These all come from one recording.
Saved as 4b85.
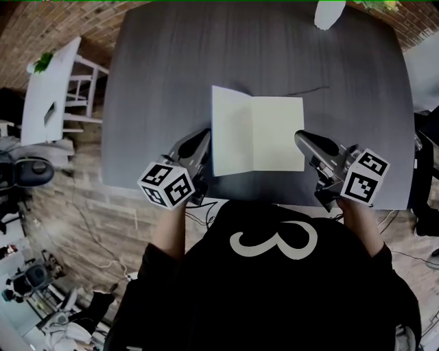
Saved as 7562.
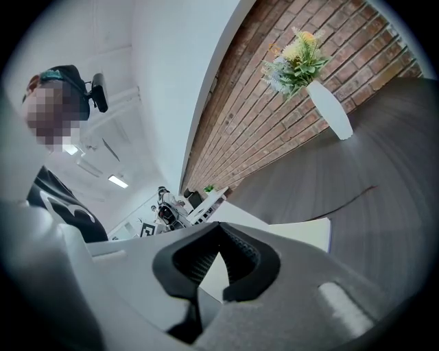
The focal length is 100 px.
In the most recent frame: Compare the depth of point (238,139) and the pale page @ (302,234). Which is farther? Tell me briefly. The more distant is point (238,139).
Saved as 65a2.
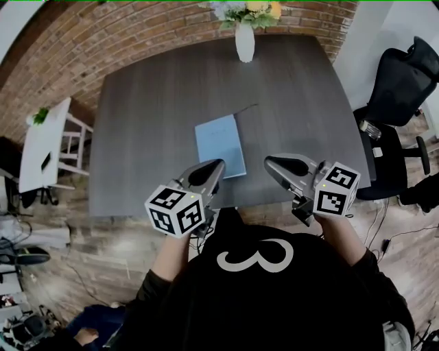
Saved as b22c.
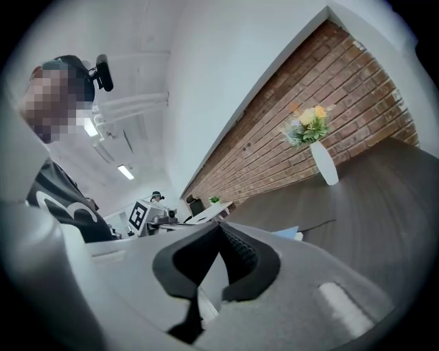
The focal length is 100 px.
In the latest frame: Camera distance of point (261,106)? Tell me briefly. About 64 cm.
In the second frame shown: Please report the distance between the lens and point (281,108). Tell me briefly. About 45 cm from the camera.
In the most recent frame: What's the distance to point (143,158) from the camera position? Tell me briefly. I'd estimate 310 cm.
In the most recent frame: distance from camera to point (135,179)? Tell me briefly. Looks like 379 cm.
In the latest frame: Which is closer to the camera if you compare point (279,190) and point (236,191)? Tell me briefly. Point (279,190) sits closer.
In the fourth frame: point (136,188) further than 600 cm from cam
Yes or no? No
